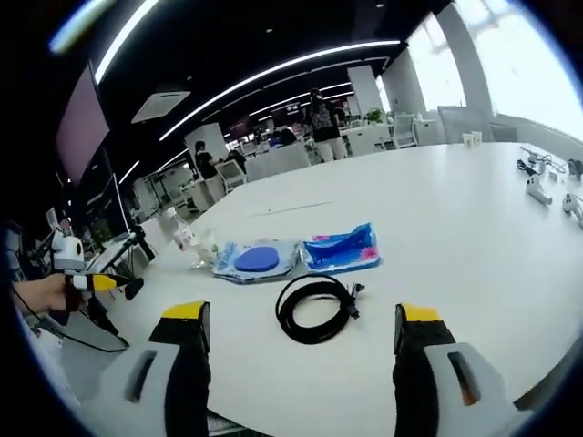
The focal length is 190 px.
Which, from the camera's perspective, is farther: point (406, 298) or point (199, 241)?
point (199, 241)

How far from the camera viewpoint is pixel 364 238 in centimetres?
34.0

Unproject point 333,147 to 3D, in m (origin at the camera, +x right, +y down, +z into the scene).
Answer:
(0.509, -1.123, 2.729)

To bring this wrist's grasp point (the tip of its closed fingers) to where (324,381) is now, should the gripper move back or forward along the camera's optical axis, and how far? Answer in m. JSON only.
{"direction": "forward", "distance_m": 0.032}

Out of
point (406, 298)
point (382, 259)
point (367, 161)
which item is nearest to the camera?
point (406, 298)

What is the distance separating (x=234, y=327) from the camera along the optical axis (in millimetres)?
266

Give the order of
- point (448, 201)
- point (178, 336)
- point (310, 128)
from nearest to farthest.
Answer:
point (178, 336), point (448, 201), point (310, 128)

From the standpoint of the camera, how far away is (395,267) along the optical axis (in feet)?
0.915

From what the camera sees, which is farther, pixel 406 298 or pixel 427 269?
pixel 427 269

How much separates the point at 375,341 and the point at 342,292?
3.57 inches

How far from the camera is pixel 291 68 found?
12.072ft

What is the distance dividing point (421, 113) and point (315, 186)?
4091mm

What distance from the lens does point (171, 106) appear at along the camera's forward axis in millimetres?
2486

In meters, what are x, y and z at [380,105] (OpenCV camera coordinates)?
(2.221, -3.246, 4.271)

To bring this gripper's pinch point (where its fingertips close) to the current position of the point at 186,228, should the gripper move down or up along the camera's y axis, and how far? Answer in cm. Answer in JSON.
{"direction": "up", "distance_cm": 3.7}

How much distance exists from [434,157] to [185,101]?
4.403 metres

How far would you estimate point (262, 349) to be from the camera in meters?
0.220

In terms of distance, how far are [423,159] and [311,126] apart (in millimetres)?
2201

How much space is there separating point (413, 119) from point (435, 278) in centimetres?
311.6

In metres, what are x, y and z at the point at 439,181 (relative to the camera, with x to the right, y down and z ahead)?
(0.435, -0.126, 0.475)

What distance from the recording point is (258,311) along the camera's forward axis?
28.7 centimetres

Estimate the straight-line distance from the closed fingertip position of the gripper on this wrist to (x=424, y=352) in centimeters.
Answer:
8.5

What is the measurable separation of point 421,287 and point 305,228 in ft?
1.043

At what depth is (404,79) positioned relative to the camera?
10.379 ft

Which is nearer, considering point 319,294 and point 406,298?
point 406,298

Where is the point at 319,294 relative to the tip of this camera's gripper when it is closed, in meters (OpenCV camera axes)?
(0.019, 0.059, 0.158)

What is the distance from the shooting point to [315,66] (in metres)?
3.739
